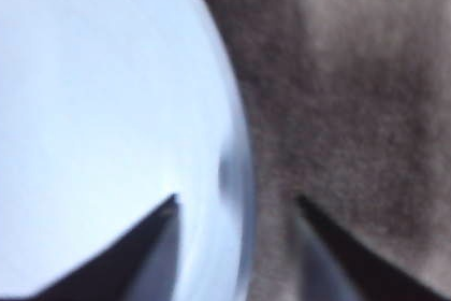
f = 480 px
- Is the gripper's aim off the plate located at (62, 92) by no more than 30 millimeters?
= no
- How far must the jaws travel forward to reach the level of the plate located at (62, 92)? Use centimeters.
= 5.8
